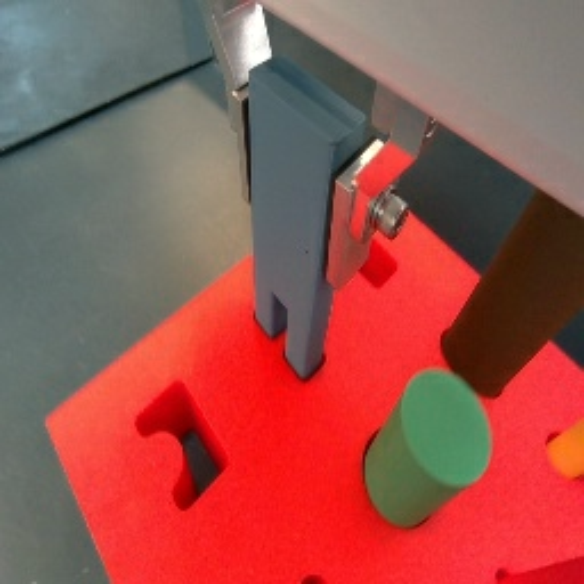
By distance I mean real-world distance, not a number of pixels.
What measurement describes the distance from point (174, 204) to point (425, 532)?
0.835ft

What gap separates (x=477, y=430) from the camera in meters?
0.125

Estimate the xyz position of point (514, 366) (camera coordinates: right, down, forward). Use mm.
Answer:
(109, 27, 168)

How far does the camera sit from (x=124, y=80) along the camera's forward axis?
36.2cm

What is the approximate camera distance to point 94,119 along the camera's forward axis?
34.6cm

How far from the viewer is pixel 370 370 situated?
190mm

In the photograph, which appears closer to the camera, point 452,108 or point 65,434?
point 452,108

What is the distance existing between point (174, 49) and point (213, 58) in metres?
0.047

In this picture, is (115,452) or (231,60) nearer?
(231,60)

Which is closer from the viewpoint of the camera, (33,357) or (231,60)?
(231,60)

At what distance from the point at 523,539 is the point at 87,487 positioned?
192mm

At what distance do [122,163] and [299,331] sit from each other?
243 mm

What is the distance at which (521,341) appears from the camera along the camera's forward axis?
15.7 centimetres

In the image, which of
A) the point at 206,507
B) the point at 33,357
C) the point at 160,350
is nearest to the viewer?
the point at 206,507

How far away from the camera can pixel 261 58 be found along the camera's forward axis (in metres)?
0.128

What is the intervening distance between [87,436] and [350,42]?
161 mm

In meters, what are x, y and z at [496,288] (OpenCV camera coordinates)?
(0.094, -0.001, 0.158)

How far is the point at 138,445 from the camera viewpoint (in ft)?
0.528

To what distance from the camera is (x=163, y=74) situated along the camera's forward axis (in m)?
0.383

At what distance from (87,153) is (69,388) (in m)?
0.179

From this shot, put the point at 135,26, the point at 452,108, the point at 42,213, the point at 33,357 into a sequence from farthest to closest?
the point at 135,26
the point at 42,213
the point at 33,357
the point at 452,108

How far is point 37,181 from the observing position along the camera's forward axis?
30.1 centimetres

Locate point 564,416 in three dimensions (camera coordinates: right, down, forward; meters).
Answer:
(0.148, 0.050, 0.187)
